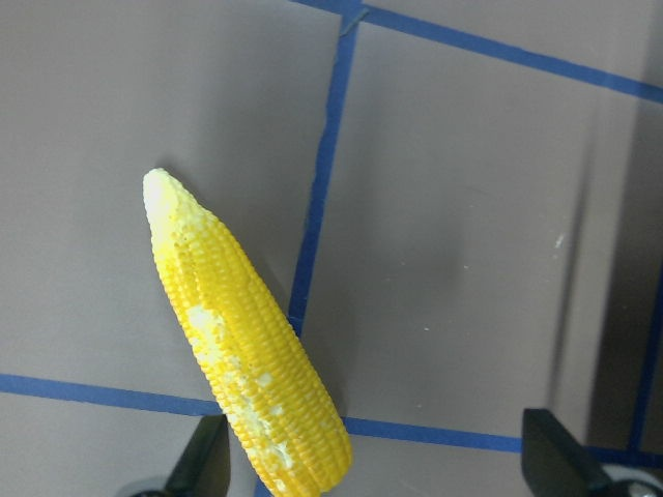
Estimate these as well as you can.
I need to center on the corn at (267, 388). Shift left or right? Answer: Confirmed: left.
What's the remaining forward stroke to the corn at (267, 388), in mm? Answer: Roughly 69 mm ahead of the tips.
